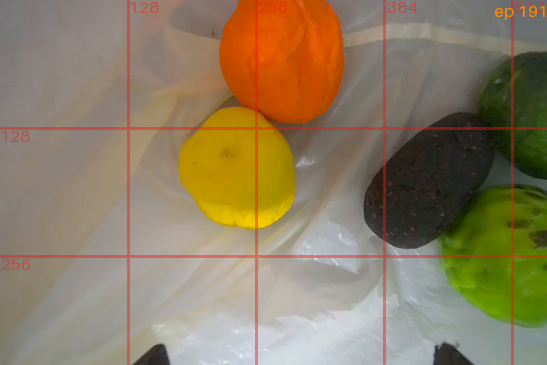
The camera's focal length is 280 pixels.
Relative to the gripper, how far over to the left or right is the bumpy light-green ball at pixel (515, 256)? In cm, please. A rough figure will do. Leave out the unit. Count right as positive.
+11
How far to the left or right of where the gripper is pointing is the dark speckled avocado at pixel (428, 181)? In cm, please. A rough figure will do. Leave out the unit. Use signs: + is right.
+8
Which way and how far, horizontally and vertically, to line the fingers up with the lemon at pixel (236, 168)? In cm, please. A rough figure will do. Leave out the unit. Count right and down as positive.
(-3, -3)
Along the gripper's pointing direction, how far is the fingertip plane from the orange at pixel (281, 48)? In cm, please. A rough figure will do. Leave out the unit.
10
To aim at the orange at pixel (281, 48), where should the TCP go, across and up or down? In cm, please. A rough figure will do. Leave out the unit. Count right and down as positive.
(-1, -9)
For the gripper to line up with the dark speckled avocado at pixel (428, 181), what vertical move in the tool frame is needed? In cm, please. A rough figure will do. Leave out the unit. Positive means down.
-2
